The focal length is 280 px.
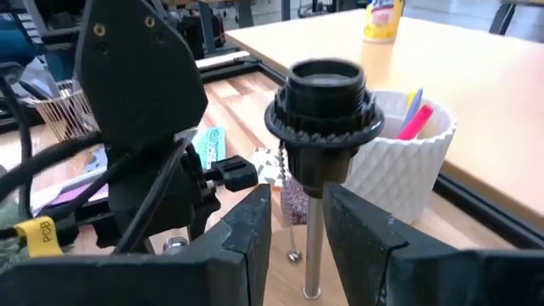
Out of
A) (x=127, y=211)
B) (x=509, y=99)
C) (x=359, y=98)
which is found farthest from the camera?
(x=509, y=99)

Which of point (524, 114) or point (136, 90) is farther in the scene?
point (524, 114)

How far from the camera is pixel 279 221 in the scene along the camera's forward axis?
12.58 inches

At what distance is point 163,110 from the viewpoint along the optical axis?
0.501 feet

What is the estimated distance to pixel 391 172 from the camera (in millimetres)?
252

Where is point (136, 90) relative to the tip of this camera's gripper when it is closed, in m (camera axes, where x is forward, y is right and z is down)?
(0.034, -0.081, -0.050)

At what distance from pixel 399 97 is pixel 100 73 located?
0.290m

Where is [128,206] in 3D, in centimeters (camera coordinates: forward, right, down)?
(17.3, -8.9, 3.5)

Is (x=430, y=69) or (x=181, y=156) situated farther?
(x=430, y=69)

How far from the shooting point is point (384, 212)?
3.03 inches

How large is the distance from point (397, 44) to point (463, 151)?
1.780 ft

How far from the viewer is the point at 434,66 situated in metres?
0.674

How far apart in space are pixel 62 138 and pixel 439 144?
53.4 cm

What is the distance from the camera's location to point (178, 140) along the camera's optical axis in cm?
18.4

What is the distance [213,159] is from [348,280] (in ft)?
1.131

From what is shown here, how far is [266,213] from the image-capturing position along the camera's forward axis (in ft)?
0.270

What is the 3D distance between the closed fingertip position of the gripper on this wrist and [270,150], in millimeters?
315

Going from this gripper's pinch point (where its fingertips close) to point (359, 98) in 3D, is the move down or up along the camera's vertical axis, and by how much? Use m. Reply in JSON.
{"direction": "up", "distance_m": 0.041}

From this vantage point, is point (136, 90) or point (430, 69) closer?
point (136, 90)

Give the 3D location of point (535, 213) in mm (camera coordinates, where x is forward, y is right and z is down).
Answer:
(309, 299, 71)

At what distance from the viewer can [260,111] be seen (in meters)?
0.534

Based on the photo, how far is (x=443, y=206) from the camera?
32.2 centimetres

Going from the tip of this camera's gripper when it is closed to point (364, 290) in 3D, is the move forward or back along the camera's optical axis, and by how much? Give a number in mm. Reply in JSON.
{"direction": "back", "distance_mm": 38}

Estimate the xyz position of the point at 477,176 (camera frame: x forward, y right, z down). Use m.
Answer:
(0.360, 0.272, 0.034)

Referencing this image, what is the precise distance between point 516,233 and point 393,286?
1.047 ft

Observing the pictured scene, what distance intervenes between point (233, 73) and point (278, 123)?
0.588 m

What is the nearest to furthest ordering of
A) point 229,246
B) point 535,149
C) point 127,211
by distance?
point 229,246
point 127,211
point 535,149
